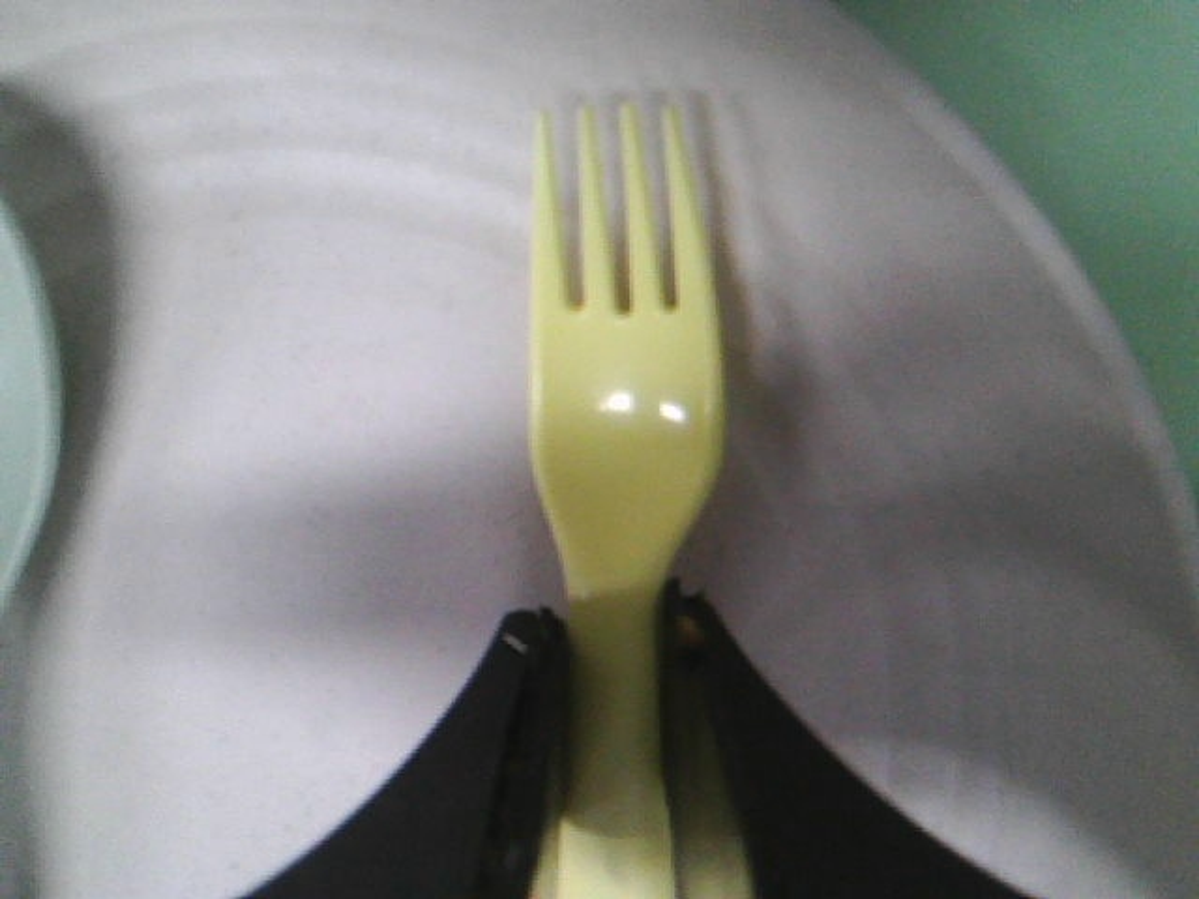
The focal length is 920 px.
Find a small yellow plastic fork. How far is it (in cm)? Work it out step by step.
Pixel: (626, 429)
Edges: (542, 501), (703, 501)
Apparent span = 703 − 542 = 161 px
Physical span ≈ 2.0 cm
Distance from the camera = focal length × physical span / apparent span = 920 × 2.0 / 161 = 11.4 cm
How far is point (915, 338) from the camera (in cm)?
11.5
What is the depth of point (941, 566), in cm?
12.1
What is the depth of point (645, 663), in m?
0.112
